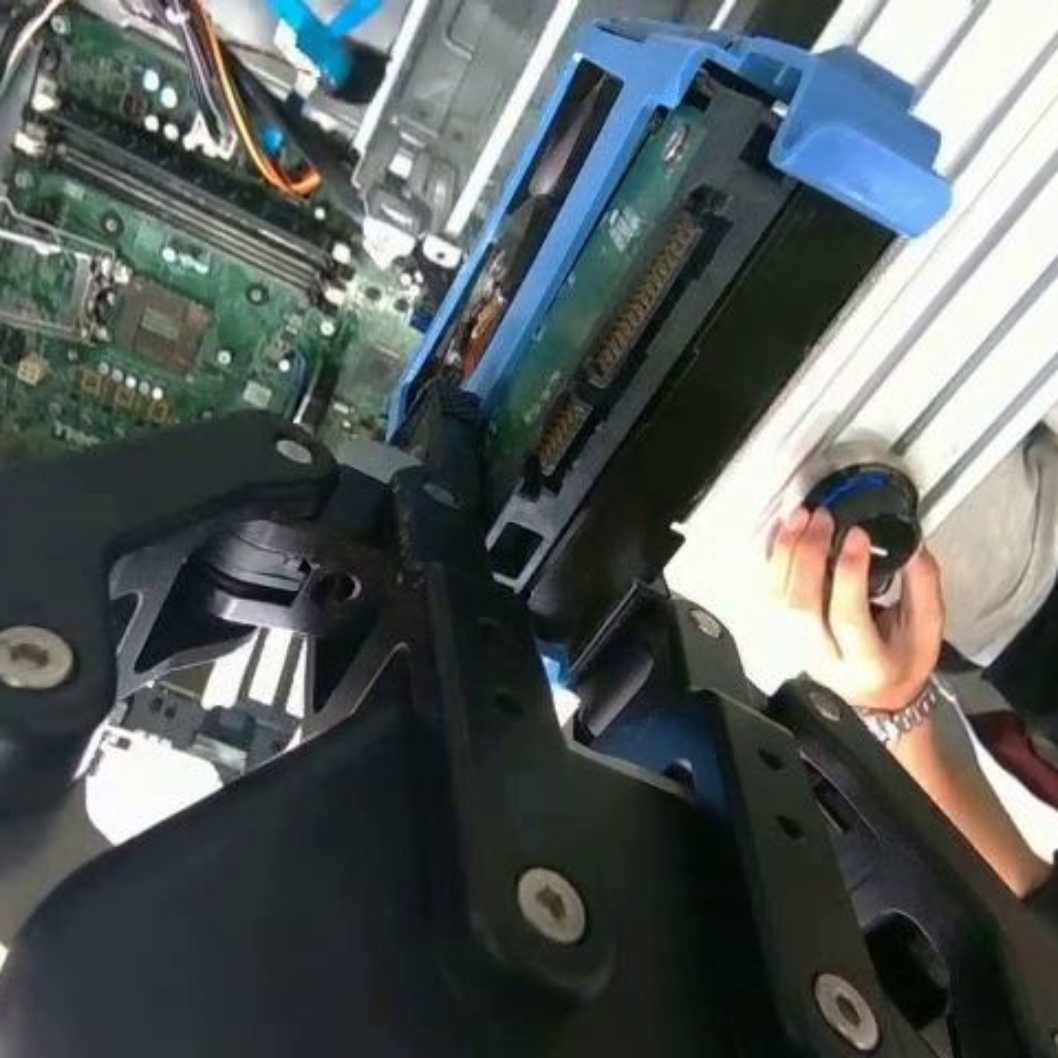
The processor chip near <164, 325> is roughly 4.2 cm across.
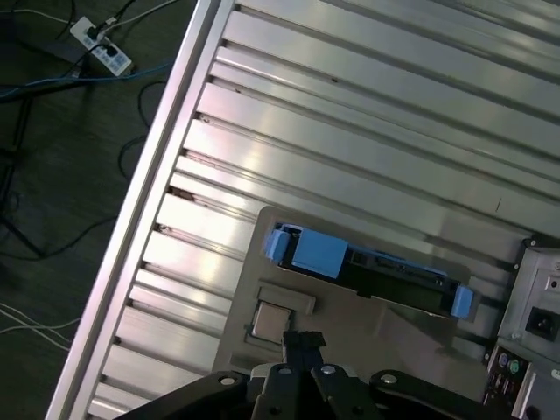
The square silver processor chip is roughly 3.4 cm across.
